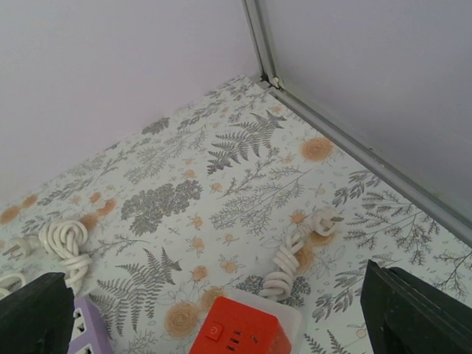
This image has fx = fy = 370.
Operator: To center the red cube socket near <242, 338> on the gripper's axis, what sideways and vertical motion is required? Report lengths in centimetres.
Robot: right 1.4cm; down 17.8cm
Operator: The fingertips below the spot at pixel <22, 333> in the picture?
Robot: no
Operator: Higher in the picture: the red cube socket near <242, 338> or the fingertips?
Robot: the fingertips
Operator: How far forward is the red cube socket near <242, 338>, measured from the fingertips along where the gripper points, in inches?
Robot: 5.1in
